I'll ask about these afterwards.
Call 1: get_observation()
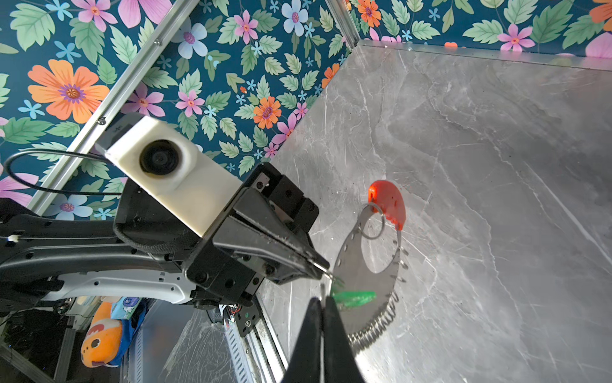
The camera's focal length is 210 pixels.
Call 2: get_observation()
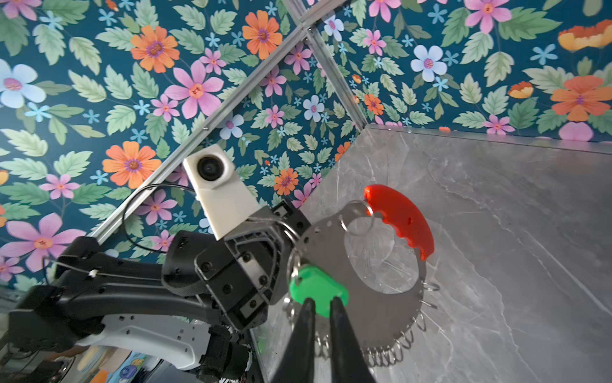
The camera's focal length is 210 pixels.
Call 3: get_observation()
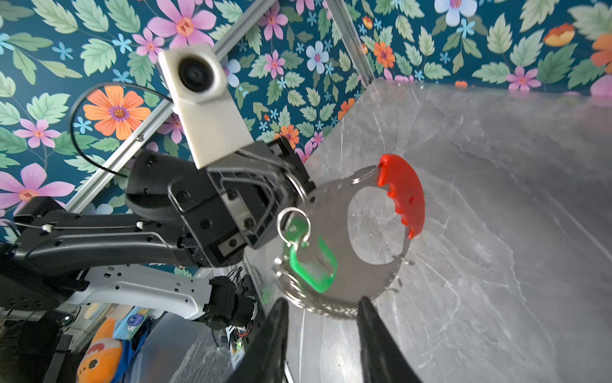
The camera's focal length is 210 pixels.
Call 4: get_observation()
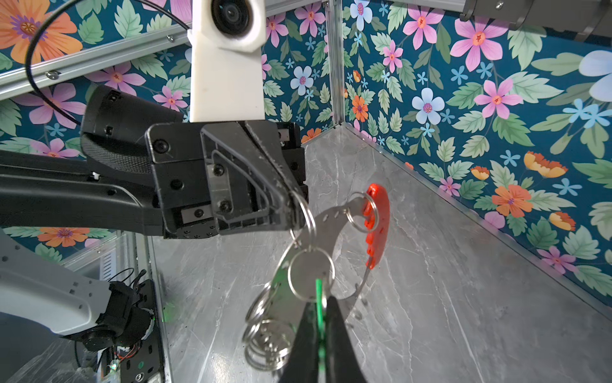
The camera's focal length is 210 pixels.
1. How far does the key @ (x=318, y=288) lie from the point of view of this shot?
The camera is 0.090 meters from the key @ (x=318, y=288).
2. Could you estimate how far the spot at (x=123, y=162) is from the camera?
0.161 meters, roughly.
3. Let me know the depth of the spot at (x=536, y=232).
Looks like 0.459 meters.
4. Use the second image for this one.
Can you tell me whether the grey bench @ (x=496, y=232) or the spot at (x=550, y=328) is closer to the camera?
The spot at (x=550, y=328) is closest.
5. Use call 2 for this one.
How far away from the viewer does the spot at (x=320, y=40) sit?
The depth is 0.714 meters.
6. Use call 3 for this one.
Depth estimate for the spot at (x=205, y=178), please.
Roughly 0.152 meters.
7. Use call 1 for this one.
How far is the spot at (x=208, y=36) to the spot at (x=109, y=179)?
Just about 0.446 meters.
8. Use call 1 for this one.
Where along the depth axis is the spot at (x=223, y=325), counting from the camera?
That's 0.551 meters.
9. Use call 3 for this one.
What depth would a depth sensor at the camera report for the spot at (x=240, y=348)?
Around 0.507 meters.
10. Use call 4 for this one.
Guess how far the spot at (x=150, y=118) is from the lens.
Looks like 0.172 meters.
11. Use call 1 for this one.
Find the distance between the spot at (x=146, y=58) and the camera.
Close to 0.484 meters.
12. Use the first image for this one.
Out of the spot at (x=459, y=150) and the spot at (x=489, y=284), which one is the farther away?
the spot at (x=459, y=150)
